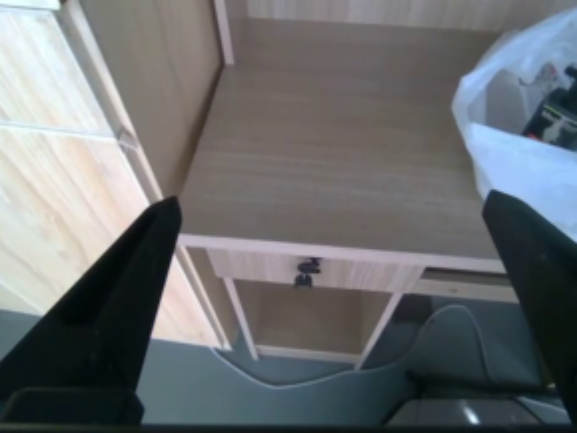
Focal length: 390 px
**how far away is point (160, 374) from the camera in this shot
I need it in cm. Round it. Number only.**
106

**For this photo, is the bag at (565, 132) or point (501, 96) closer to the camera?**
bag at (565, 132)

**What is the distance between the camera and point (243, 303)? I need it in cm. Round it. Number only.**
77

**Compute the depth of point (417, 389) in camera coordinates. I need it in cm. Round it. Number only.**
103

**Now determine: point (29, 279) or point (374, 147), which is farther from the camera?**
point (29, 279)

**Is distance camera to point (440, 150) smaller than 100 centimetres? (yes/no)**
yes

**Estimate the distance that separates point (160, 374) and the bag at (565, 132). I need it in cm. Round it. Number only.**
104

